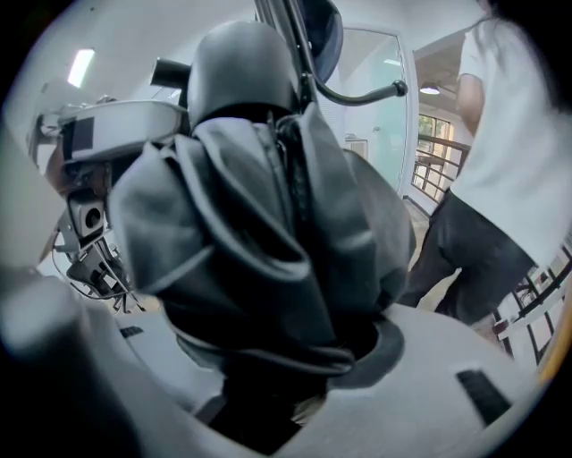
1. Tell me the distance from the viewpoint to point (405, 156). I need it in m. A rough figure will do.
1.4m.
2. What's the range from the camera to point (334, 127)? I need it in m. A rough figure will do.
1.4m.
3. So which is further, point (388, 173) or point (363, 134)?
Point (363, 134).
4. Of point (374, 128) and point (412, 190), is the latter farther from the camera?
No.
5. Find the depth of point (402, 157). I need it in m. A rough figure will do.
1.5m.
